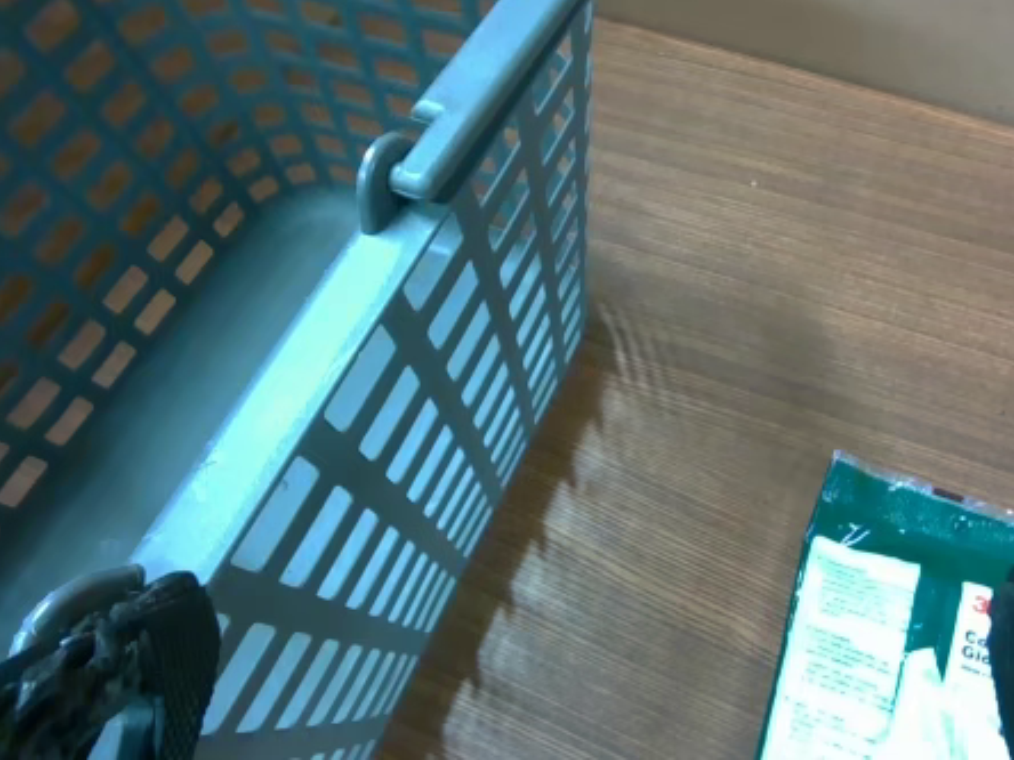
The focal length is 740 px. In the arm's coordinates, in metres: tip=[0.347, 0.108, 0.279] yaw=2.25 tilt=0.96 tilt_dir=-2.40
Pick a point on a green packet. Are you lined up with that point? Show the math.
Green packet: at (910, 553)
Going straight down, the gripper lands at: (659, 716)
Offset right in the image ≈ 0.125 m
Offset up in the image ≈ 0.072 m
Image right, in the arm's axes = (cos(yaw), sin(yaw)) = (cos(2.25), sin(2.25)) = (-0.628, 0.778)
Image up, in the arm's axes = (-sin(yaw), cos(yaw)) = (-0.778, -0.628)
Move = offset right × image right + offset up × image up = 0.125 × (-0.628, 0.778) + 0.072 × (-0.778, -0.628) = (-0.135, 0.052) m
Target = tip + move = (0.347, 0.108) + (-0.135, 0.052) = (0.212, 0.160) m
Length of the move = √((-0.135)² + 0.052²) = 0.145 m
Lined up (within 0.02 m)? 0.145 ≥ 0.02, so no
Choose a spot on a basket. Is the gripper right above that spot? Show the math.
Basket: at (229, 158)
Going straight down, the gripper lands at: (659, 716)
Offset right in the image ≈ -0.245 m
Offset up in the image ≈ 0.293 m
Image right, in the arm's axes = (cos(yaw), sin(yaw)) = (cos(2.25), sin(2.25)) = (-0.628, 0.778)
Image up, in the arm's axes = (-sin(yaw), cos(yaw)) = (-0.778, -0.628)
Move = offset right × image right + offset up × image up = -0.245 × (-0.628, 0.778) + 0.293 × (-0.778, -0.628) = (-0.074, -0.375) m
Target = tip + move = (0.347, 0.108) + (-0.074, -0.375) = (0.273, -0.267) m
Length of the move = √((-0.074)² + (-0.375)²) = 0.382 m
Lined up (within 0.02 m)? 0.382 ≥ 0.02, so no
